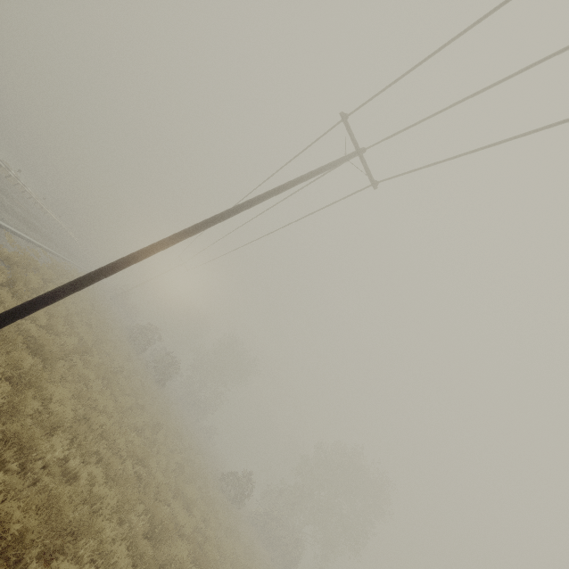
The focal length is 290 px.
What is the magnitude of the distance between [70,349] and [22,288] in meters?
2.42

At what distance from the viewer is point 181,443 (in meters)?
20.6

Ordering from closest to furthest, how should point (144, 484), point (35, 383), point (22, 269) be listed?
point (35, 383), point (144, 484), point (22, 269)

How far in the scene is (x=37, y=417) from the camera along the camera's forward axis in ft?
20.6

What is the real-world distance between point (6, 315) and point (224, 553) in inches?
494

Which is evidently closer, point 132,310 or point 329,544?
point 329,544

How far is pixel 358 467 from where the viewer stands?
32790mm

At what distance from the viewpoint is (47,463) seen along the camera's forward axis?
18.1ft

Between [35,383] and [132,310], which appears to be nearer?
[35,383]

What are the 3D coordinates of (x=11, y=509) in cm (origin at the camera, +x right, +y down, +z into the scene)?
(-361, 297, 375)

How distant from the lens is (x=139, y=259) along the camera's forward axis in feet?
23.0

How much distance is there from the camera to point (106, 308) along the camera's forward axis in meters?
29.8

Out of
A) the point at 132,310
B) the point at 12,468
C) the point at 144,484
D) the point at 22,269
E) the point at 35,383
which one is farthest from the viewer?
the point at 132,310

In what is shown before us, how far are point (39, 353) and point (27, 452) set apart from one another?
157 inches

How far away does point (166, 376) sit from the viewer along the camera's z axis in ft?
94.5

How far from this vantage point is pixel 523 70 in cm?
613

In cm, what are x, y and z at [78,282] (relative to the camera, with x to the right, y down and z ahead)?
(-462, -5, 637)

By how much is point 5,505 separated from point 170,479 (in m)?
9.79

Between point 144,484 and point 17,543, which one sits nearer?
point 17,543

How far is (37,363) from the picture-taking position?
24.5 feet

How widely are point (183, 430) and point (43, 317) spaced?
781 inches
